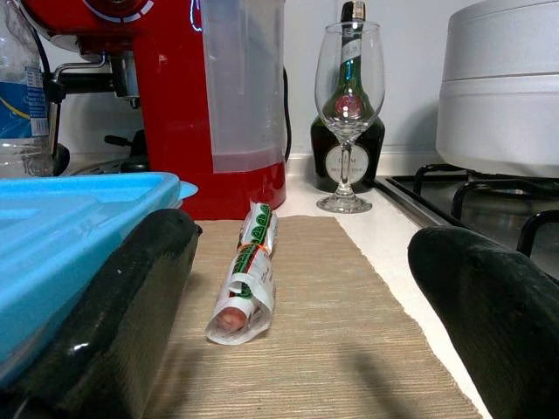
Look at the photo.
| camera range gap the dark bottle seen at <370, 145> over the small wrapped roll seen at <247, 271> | 26.1cm |
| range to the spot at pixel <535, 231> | 24.1cm |
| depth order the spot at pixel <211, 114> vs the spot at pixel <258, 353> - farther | the spot at pixel <211, 114> |
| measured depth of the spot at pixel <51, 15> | 31.2cm |
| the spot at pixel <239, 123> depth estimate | 34.8cm |
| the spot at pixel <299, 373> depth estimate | 15.3cm |
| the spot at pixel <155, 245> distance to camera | 7.4cm |
